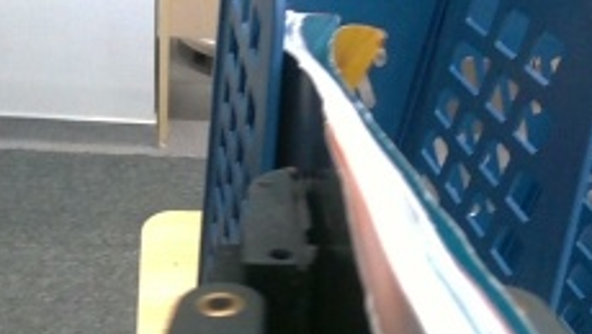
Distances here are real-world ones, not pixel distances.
Any idea how far the spot at pixel 562,265 is from the spot at pixel 27,211? No need to be exact.
Roughly 1.4 m
So how far away from us is the spot at pixel 132,294 in this picture? No need to be exact.
Roughly 1.2 m
Check whether the spot at pixel 9,301 lies at a greater depth than the spot at pixel 202,152.
Nope
Calculate the distance from the spot at pixel 42,260 to the spot at pixel 132,294. No need to be exact.
Roughly 0.2 m
Need the closer of the spot at pixel 562,265 and the spot at pixel 27,211 to the camera.
The spot at pixel 562,265
For this photo, is the spot at pixel 9,47 or the spot at pixel 42,260 closer to the camera?
The spot at pixel 42,260
Please compute the straight-line distance between the spot at pixel 9,301 and the spot at pixel 202,152. No need to be exact.
Roughly 0.7 m
